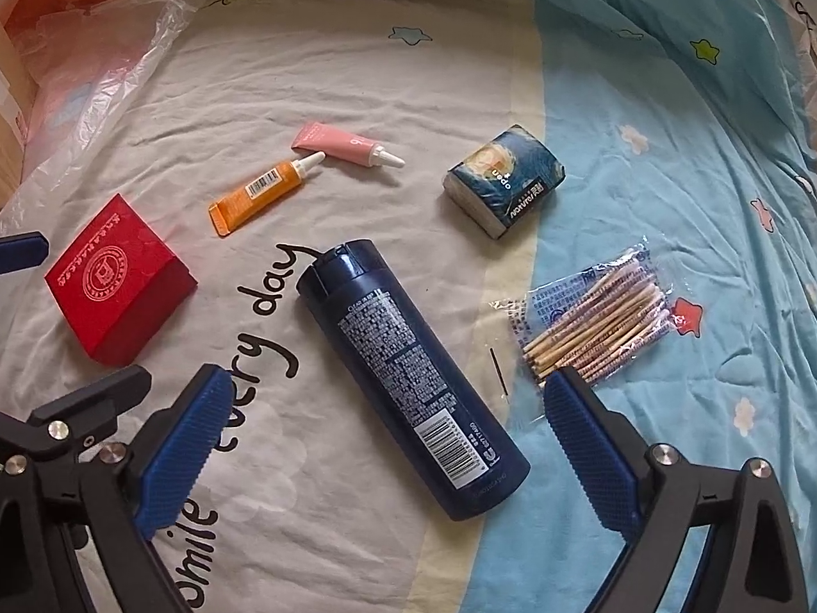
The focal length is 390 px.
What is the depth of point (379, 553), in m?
0.14
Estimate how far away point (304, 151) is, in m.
0.23
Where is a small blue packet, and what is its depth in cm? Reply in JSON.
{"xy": [501, 181], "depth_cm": 20.2}
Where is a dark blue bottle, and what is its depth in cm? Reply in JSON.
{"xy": [444, 428], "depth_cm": 14.4}
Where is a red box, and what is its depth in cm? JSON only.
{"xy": [116, 283], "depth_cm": 16.0}
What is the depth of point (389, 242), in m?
0.21
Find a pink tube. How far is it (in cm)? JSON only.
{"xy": [341, 144], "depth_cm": 22.6}
